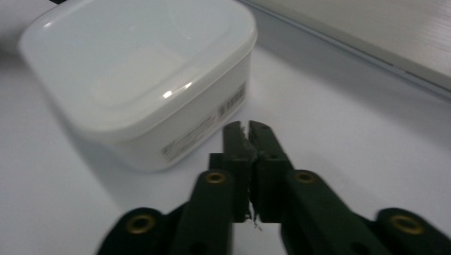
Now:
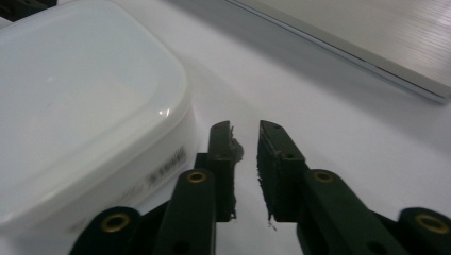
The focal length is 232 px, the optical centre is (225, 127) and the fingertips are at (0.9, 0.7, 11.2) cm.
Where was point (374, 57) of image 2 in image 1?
[405, 62]
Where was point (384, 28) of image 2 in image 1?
[413, 28]
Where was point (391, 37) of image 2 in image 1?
[423, 39]
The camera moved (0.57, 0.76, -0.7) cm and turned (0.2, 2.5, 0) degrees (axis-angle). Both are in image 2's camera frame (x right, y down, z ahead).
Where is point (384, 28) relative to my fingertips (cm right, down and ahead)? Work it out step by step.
Match in image 1: (413, 28)
Lens distortion: small
With the camera's turn undone = (413, 28) rotated by (-0.2, -2.5, 0) degrees = (397, 32)
Shift in x = 397 - 384 = 13 px
Pixels from centre = 397 - 225 = 172 px
Depth = (focal length · move right - pixels from centre · move ahead) / shift = (232 · 0.57 - 172 · (-0.7)) / 13 = (132.24 - (-120.4)) / 13 = 252.64 / 13 = 19.4 cm
Right of the camera ≈ 13.5 cm
Down from the camera ≈ -8.4 cm
From the fingertips = (right, down, depth) - fingertips = (13.5, -8.4, 19.4) - (0.9, 0.7, 11.2) = (12.6, -9.1, 8.2) cm
Would the fingertips close on that exact spot? no
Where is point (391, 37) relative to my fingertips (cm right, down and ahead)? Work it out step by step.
Match in image 1: (423, 39)
Lens distortion: small, but there's too little parallax to triangulate reliably
Depth by eye ≈ 19.0 cm
Right of the camera ≈ 13.8 cm
Down from the camera ≈ -7.4 cm
From the fingertips = (right, down, depth) - fingertips = (13.8, -7.4, 19.0) - (0.9, 0.7, 11.2) = (12.9, -8.1, 7.8) cm
Would the fingertips close on that exact spot? no
